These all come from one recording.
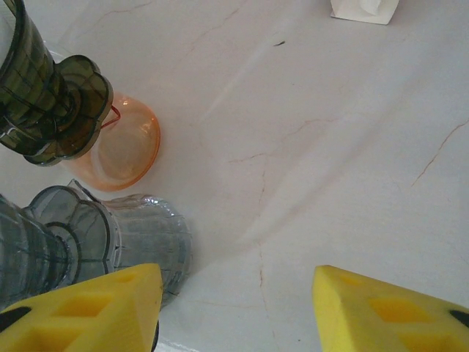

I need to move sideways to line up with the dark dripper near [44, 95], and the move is 5 inches to the left.
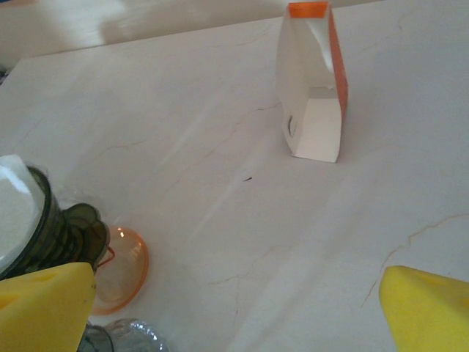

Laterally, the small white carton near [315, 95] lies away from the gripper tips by 4 inches to the right.
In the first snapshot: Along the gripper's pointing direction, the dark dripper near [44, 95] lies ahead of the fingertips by 5 inches.
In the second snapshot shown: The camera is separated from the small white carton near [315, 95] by 16 inches.
